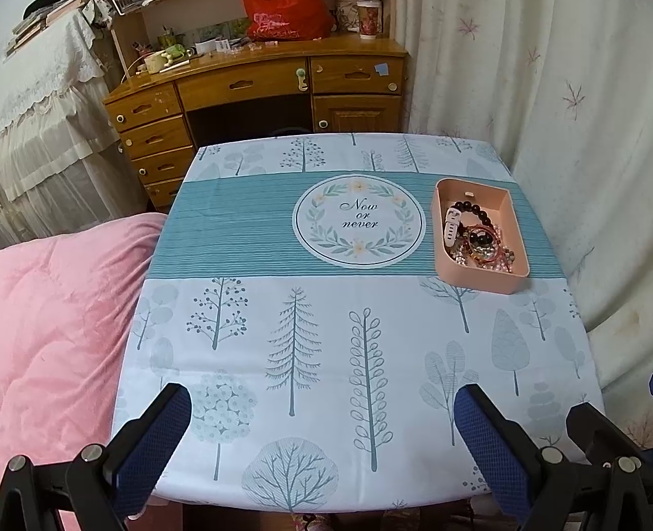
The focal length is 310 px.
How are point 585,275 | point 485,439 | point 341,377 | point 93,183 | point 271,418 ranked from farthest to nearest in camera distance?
point 93,183, point 585,275, point 341,377, point 271,418, point 485,439

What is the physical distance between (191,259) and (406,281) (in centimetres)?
31.8

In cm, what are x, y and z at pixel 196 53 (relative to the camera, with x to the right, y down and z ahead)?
(-55.7, -95.2, 106.5)

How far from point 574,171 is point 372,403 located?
1.514 ft

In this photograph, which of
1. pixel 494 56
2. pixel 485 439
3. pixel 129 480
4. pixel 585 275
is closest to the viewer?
pixel 129 480

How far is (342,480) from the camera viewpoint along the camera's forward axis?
265mm

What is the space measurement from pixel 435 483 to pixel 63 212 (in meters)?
1.814

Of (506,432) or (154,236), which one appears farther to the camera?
(154,236)

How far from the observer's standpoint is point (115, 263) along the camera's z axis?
622 millimetres

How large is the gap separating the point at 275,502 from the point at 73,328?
59.4 cm

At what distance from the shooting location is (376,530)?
2.206 ft

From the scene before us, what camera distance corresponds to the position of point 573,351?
1.080 feet

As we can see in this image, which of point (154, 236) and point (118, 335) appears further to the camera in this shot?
point (154, 236)

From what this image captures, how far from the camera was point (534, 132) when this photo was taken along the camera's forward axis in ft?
1.461

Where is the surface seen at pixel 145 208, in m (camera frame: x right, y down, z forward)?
(-0.930, -0.316, 1.420)

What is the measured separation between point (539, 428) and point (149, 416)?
1.310 ft

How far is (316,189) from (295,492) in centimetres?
44.8

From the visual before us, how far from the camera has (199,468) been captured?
27.2cm

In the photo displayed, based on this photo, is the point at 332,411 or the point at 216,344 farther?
the point at 216,344

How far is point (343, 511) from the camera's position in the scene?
24.7cm

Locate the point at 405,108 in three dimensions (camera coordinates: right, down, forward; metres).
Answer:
(0.303, -0.613, 1.080)

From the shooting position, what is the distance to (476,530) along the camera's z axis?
0.505 metres

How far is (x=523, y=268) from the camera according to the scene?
373mm
